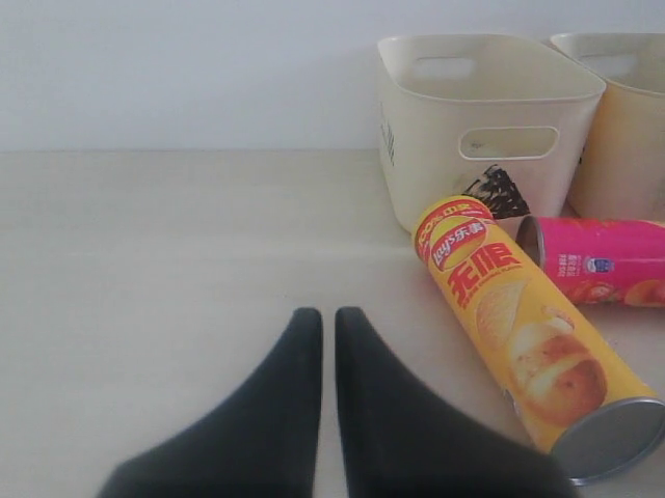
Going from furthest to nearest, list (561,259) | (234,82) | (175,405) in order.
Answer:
(234,82) > (561,259) > (175,405)

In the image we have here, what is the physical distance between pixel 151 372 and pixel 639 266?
14.42 inches

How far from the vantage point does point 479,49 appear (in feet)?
2.023

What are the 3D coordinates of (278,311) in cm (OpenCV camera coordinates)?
(-4.2, 7.1, 42.2)

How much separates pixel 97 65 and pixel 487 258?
53.3 cm

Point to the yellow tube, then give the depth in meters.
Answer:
[525,343], 0.310 meters

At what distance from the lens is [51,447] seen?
0.318 m

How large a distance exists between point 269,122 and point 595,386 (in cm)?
51.6

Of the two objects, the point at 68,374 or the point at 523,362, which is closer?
the point at 523,362

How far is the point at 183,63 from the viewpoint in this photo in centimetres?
63.6

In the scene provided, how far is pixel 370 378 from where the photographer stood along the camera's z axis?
0.083 metres

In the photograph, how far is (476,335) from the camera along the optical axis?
35.0cm

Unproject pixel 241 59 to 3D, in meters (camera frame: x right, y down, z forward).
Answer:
(-0.109, -0.205, 0.632)

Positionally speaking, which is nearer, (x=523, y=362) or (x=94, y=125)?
(x=523, y=362)

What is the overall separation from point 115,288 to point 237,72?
321 millimetres

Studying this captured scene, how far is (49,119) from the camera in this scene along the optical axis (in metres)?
0.679

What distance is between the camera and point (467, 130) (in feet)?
1.375

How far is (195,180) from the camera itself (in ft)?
2.060
